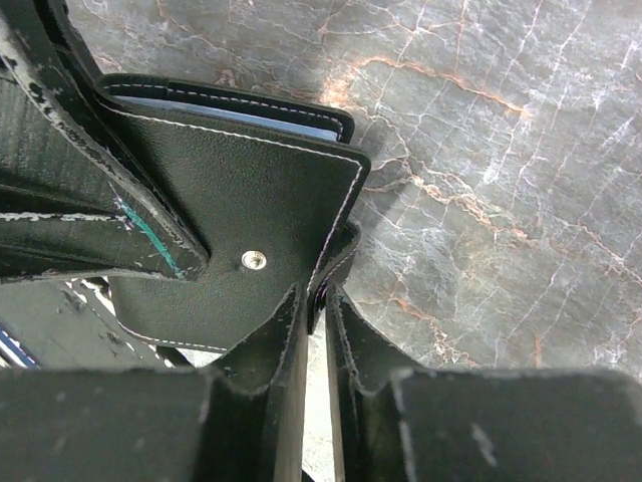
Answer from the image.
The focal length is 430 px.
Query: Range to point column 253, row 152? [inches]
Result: 4.8
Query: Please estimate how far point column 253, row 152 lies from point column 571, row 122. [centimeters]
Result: 11.1
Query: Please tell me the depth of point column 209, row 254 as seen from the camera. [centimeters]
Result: 14.8
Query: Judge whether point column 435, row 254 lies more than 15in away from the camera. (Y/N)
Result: N
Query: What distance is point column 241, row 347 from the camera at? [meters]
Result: 0.090
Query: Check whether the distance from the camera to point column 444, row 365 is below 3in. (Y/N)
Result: N
